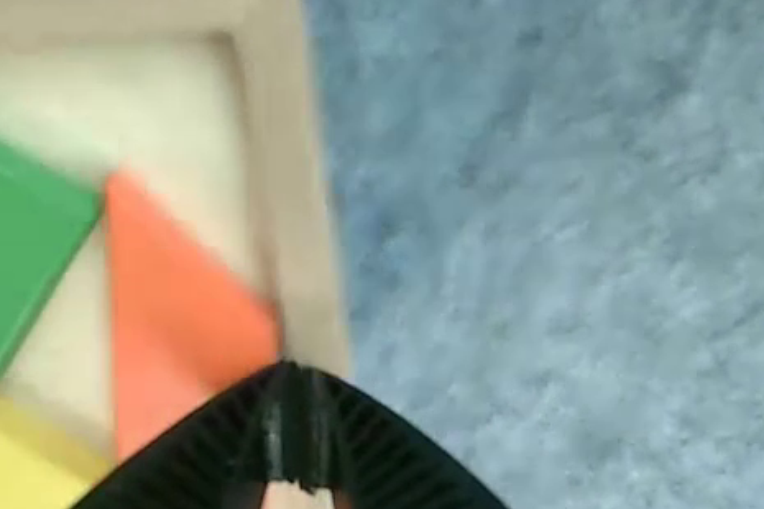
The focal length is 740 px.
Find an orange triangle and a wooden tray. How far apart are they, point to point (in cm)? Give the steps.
Orange triangle: pixel (173, 314), depth ≈ 11.5 cm
Wooden tray: pixel (281, 99), depth ≈ 10.6 cm
Offset across the image ≈ 3.6 cm
Depth offset = 11.5 - 10.6 = 0.9 cm
Total distance = √(offset across the image² + depth offset²) = √(3.6² + 0.9²) = 3.7 cm
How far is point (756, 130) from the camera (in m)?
0.117
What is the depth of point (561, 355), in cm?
12.9
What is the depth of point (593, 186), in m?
0.119
